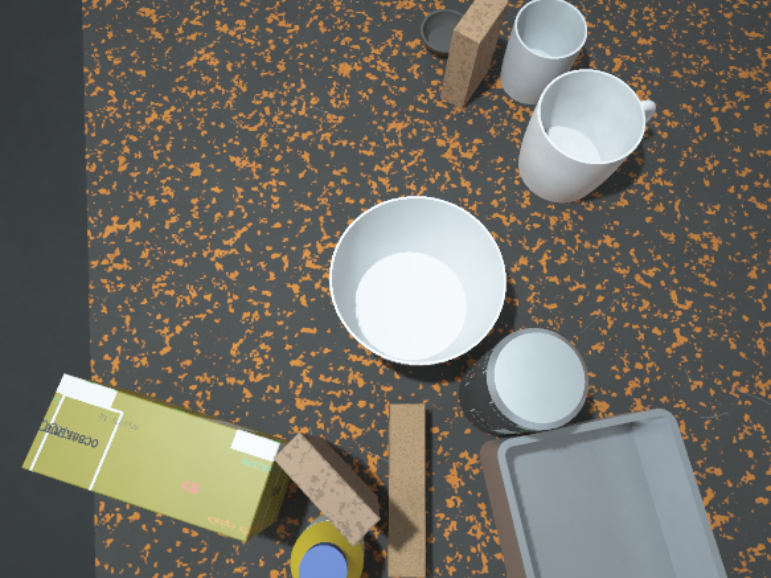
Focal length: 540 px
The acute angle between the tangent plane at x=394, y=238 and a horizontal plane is 77°.
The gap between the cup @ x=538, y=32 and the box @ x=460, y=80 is 0.4 in.
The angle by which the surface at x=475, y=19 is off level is 0°.
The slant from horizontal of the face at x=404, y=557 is 0°.
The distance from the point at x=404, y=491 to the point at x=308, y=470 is 5.3 in.
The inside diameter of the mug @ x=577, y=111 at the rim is 3.3 in.
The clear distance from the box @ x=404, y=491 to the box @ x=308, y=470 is 0.3 in.
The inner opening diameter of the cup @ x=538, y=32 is 2.4 in.
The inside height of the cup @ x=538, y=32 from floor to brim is 2.3 in.
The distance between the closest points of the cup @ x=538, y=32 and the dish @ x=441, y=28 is 1.5 in.
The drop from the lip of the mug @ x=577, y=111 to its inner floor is 2.9 in.
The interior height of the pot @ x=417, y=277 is 3.1 in.
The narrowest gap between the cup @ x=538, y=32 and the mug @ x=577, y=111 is 0.9 in.
